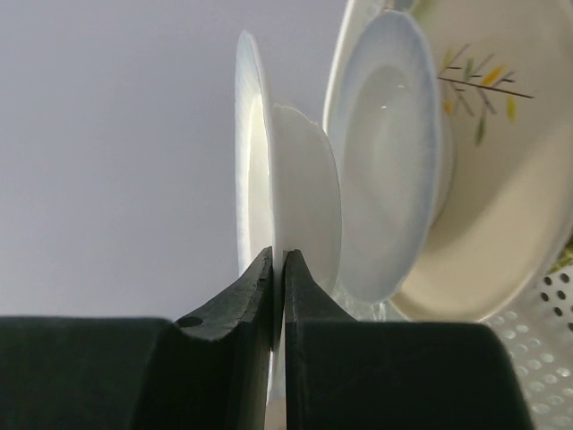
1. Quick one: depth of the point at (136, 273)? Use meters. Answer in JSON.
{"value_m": 0.746}
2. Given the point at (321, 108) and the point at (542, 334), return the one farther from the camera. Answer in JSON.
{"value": "point at (321, 108)"}
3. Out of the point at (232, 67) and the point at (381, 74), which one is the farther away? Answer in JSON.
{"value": "point at (232, 67)"}
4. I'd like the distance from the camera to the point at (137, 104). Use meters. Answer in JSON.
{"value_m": 0.479}
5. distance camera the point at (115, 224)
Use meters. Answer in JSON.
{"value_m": 0.628}
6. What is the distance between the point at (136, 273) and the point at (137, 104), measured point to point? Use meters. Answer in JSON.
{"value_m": 0.404}
